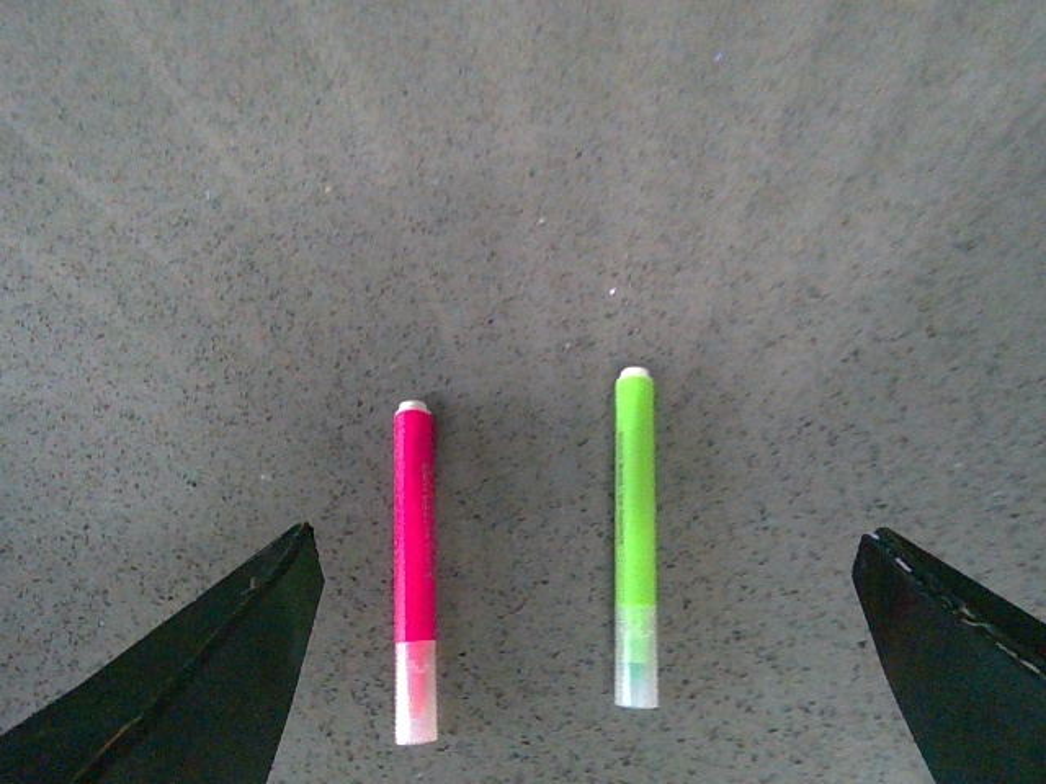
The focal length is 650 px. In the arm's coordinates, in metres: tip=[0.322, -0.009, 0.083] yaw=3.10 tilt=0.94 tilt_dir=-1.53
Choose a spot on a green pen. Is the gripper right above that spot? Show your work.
Green pen: pixel (633, 391)
Going straight down, the gripper lands at: (586, 630)
Gap right in the image ≈ 0.021 m
Gap up in the image ≈ 0.093 m
Image right, in the arm's axes = (cos(yaw), sin(yaw)) = (cos(3.10), sin(3.10)) = (-0.999, 0.042)
Image up, in the arm's axes = (-sin(yaw), cos(yaw)) = (-0.042, -0.999)
Move = gap right · image right + gap up · image up = 0.021 · (-0.999, 0.042) + 0.093 · (-0.042, -0.999) = (-0.025, -0.092) m
New position = tip + move = (0.322, -0.009) + (-0.025, -0.092) = (0.297, -0.101) m
Distance to move = √((-0.025)² + (-0.092)²) = 0.095 m
Lined up (within 0.02 m)? 0.095 ≥ 0.02, so no
